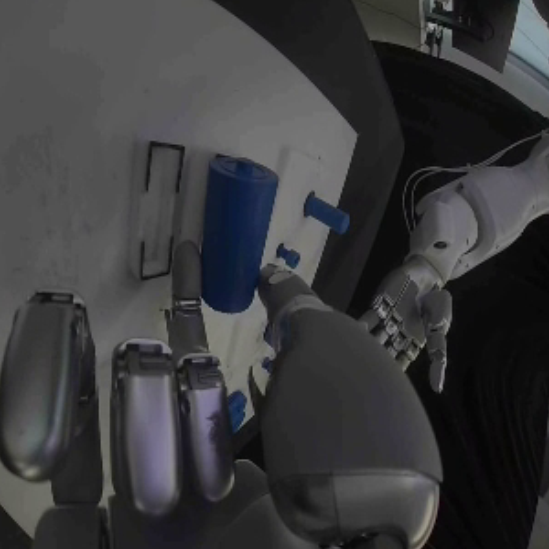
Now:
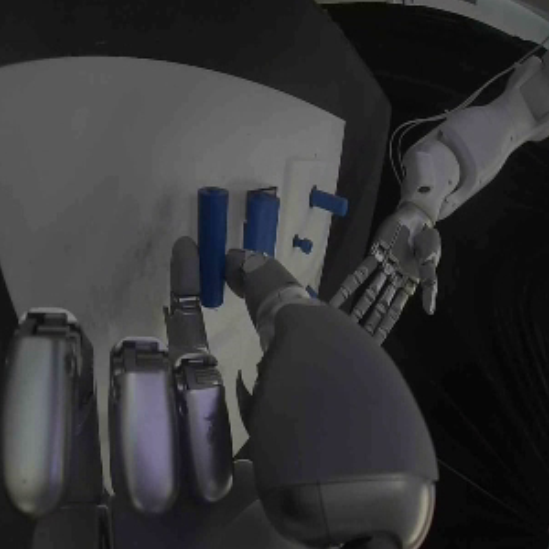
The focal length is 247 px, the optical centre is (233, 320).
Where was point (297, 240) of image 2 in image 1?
[282, 250]
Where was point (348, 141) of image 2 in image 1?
[357, 160]
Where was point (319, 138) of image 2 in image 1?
[326, 138]
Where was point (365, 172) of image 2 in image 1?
[367, 199]
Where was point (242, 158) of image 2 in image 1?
[226, 123]
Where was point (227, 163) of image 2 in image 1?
[204, 123]
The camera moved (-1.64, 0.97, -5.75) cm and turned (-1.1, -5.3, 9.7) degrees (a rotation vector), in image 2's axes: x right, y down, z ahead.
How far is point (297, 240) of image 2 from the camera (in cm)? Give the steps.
In image 1: (282, 250)
Lens distortion: too large to triangulate
Depth by eye: about 29.7 cm
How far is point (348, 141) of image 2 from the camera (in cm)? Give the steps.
In image 1: (357, 160)
Lens distortion: too large to triangulate
Depth by eye: about 35.7 cm
